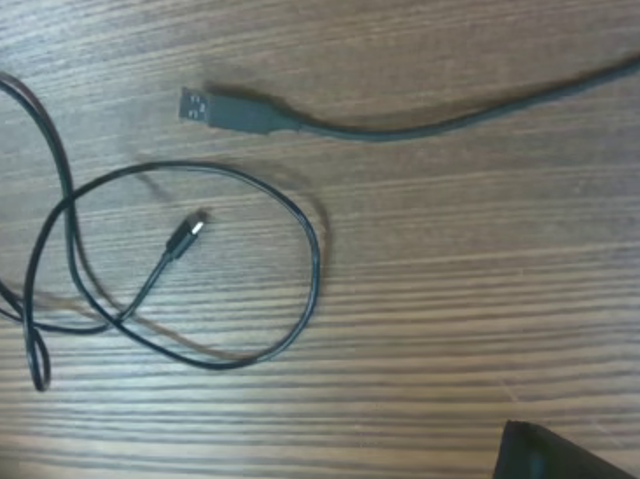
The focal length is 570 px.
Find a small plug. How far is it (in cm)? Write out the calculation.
Position in the image: (186, 233)
Endpoints: (168, 258), (203, 211)
Size in pixels = √((203 - 168)² + (258 - 211)²) = 59 px
Real size ≈ 2.7 cm
Distance from the camera = focal length · real size / size in pixels = 570 · 2.7 / 59 = 26.1 cm
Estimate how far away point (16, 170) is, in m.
0.269
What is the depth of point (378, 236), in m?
0.239
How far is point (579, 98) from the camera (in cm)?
20.0
